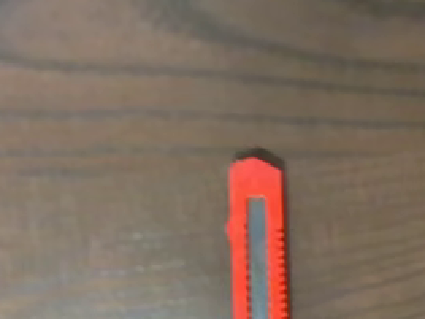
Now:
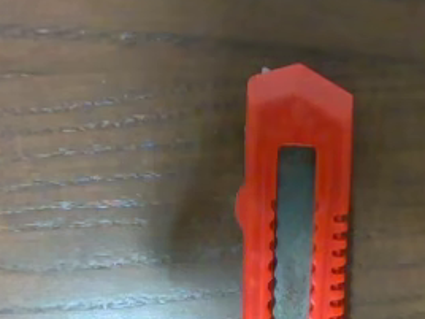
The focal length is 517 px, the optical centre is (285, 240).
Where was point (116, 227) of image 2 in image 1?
[164, 246]
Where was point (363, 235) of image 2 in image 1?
[295, 241]
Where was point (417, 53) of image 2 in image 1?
[312, 149]
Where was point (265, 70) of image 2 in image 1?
[237, 161]
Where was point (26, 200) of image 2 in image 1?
[116, 236]
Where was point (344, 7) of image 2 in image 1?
[274, 130]
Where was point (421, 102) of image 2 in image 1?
[316, 172]
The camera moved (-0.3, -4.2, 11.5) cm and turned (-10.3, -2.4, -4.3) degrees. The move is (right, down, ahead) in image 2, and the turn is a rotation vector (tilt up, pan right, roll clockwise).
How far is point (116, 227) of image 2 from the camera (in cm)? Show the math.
Same point in image 1: (164, 246)
Lens distortion: small
Without the rotation = (164, 246) rotated by (10.3, 2.4, 4.3) degrees = (188, 144)
Disparity in y = 144 - 227 = -83 px
Pixels from centre = 144 - 240 = -96 px
Depth = (focal length × move down - pixels from centre × move ahead) / disparity = (517 × (-4.2) - (-96) × 11.5) / (-83) = (-2171.4 - (-1104)) / (-83) = -1067.4 / (-83) = 12.9 cm
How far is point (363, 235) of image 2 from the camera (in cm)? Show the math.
Same point in image 1: (295, 241)
Lens distortion: small
Without the rotation = (295, 241) rotated by (10.3, 2.4, 4.3) degrees = (320, 149)
Disparity in y = 149 - 235 = -86 px
Pixels from centre = 149 - 240 = -91 px
Depth = (focal length × move down - pixels from centre × move ahead) / disparity = (517 × (-4.2) - (-91) × 11.5) / (-86) = (-2171.4 - (-1046.5)) / (-86) = -1124.9 / (-86) = 13.1 cm
